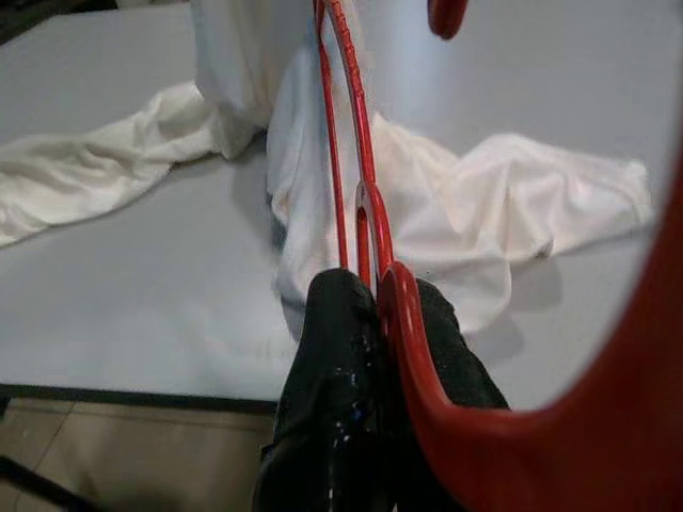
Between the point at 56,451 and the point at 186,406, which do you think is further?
the point at 56,451

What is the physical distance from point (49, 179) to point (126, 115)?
0.127 metres

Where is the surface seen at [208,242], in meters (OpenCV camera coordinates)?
(-0.085, -0.006, 0.275)

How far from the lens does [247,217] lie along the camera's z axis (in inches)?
11.34

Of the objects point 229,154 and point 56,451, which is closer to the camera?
point 229,154

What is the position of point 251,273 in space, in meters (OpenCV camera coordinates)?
(-0.052, 0.012, 0.250)

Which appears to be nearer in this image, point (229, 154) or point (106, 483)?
point (229, 154)

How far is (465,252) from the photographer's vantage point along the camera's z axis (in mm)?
207

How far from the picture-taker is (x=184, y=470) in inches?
34.19

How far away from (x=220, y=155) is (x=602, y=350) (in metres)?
0.330

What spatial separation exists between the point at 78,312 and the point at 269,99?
180 mm

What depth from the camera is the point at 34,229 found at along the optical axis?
1.003 ft

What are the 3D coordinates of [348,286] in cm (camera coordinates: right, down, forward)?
(0.1, 0.6, 8.1)

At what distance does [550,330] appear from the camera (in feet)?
0.664

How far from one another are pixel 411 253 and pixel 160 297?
0.477 feet

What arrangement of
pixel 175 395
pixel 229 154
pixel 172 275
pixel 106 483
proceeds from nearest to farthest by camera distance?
pixel 175 395 → pixel 172 275 → pixel 229 154 → pixel 106 483

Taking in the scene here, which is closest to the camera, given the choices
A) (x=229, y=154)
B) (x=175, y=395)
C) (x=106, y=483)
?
(x=175, y=395)

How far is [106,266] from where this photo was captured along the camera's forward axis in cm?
27.3

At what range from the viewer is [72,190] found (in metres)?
0.321

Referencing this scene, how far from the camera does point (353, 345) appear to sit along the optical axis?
0.066 m

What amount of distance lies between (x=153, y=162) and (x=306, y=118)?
0.162 meters

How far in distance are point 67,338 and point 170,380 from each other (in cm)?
7.4

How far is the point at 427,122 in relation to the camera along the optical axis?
1.135 feet
